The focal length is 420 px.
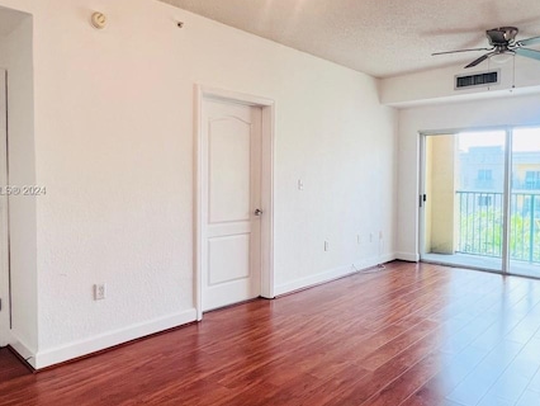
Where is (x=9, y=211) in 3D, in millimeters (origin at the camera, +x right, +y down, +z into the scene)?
(-1953, 59, 3258)

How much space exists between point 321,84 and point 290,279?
233 centimetres

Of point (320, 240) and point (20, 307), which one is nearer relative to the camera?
point (20, 307)

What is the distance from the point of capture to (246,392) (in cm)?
257

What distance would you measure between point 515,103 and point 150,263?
481 centimetres

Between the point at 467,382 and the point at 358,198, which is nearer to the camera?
the point at 467,382

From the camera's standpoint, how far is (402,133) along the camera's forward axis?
629 centimetres

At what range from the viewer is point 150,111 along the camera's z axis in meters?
3.35

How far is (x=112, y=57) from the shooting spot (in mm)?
3120

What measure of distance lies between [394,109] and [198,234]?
3935mm

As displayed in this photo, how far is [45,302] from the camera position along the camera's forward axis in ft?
9.56

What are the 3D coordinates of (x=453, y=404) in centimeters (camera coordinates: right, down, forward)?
(106, 115, 236)

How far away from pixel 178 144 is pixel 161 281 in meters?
1.15

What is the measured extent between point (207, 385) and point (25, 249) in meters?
1.58

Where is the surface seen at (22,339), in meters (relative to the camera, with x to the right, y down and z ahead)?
(-1.78, 0.98, 3.14)

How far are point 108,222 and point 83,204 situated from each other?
23 cm

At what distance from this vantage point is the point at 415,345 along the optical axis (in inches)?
125

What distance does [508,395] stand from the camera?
2.44 metres

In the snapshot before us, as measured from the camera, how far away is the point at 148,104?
3.34m

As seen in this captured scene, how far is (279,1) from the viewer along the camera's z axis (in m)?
3.31

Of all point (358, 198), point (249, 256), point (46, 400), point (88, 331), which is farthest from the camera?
point (358, 198)

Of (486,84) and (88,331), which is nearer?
(88,331)

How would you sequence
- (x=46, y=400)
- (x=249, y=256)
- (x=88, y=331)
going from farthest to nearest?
(x=249, y=256)
(x=88, y=331)
(x=46, y=400)
